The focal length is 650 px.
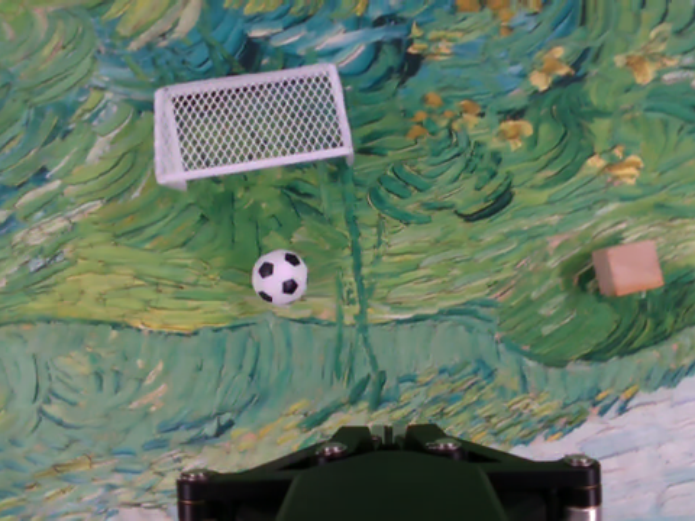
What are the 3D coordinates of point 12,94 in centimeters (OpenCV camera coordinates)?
(-21.8, -10.8, 44.6)

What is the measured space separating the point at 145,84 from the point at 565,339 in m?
0.327

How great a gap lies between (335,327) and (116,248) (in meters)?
0.153

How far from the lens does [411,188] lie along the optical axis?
0.438m

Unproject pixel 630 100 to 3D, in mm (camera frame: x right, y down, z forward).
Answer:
(191, -108, 432)

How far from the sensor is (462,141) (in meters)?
0.437

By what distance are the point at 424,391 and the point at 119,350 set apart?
0.669 feet

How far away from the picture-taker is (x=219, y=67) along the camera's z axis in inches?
17.40

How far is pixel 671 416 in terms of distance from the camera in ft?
1.414

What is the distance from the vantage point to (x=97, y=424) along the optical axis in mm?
444

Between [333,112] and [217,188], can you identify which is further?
[217,188]

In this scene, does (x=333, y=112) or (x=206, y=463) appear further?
(x=206, y=463)

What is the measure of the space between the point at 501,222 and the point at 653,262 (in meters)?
0.099

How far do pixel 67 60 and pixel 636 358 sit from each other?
0.427m

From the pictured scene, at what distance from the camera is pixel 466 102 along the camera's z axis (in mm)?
437

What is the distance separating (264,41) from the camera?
0.441 m

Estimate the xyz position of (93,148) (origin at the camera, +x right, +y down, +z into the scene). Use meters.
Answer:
(-0.166, -0.073, 0.444)

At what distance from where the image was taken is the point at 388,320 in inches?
17.24

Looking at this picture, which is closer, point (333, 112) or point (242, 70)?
point (333, 112)

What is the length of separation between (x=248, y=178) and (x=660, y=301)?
0.290 m

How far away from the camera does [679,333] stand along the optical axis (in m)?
0.430
